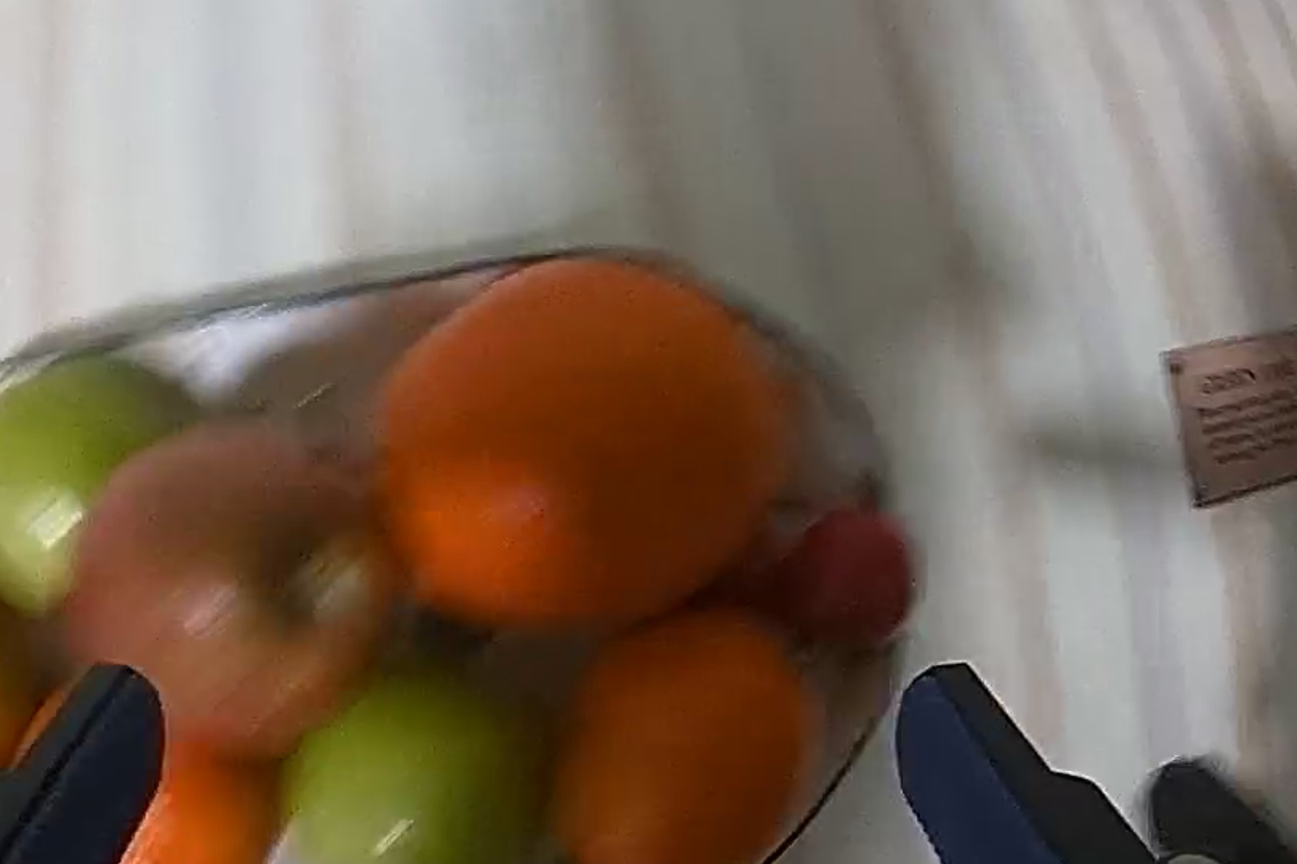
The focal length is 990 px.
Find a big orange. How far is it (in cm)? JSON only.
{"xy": [584, 438], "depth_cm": 17.2}
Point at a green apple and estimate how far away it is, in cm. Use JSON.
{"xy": [63, 470], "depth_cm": 19.6}
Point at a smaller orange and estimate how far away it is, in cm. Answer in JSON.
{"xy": [688, 750], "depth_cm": 17.7}
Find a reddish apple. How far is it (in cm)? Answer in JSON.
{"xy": [223, 574], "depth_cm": 15.1}
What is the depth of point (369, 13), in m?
0.275
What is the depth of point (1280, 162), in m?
0.263
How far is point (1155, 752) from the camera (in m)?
0.231
